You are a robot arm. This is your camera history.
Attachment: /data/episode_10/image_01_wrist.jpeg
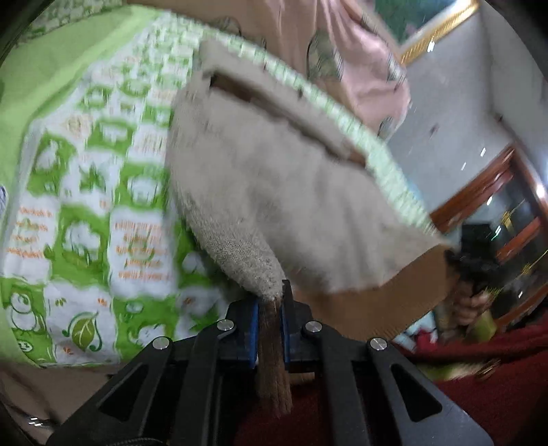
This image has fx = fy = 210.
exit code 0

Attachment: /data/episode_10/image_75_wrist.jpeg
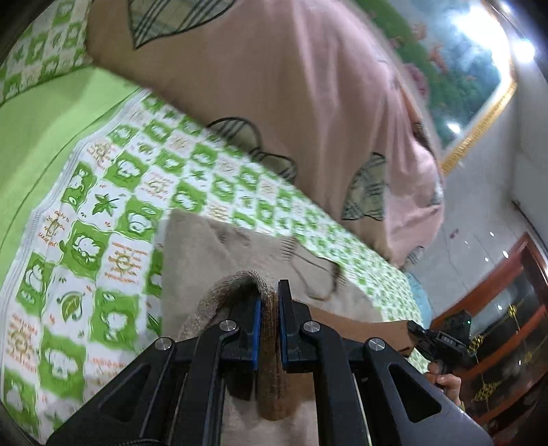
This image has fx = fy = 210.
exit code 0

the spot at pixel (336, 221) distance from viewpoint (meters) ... 0.545
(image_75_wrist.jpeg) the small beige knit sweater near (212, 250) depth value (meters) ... 0.196
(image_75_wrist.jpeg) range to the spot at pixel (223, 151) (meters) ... 0.319
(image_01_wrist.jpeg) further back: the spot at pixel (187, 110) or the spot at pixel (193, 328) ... spot at pixel (187, 110)
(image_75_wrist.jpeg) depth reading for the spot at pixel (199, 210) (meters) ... 0.233
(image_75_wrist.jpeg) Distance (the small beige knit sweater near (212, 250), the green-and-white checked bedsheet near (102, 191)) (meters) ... 0.126
